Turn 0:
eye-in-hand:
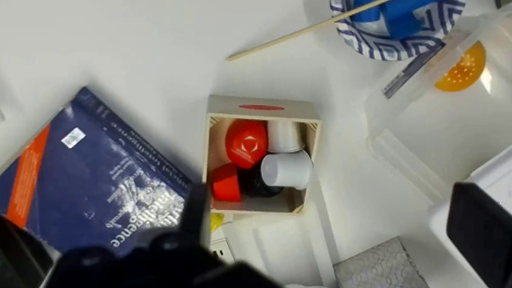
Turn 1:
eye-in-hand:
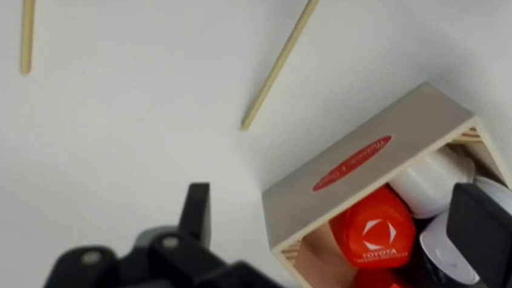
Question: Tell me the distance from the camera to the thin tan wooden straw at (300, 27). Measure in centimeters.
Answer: The camera is 26.9 cm from the thin tan wooden straw at (300, 27).

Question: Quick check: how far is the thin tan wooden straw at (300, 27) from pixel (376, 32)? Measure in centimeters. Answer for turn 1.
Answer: Around 4.7 cm.

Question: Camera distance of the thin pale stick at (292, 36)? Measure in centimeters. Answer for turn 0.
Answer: Maybe 52.7 cm.

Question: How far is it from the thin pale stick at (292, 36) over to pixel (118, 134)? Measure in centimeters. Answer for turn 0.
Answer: It's about 23.9 cm.

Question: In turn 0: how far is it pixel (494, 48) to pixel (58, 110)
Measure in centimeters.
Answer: Around 54.2 cm, point to point.

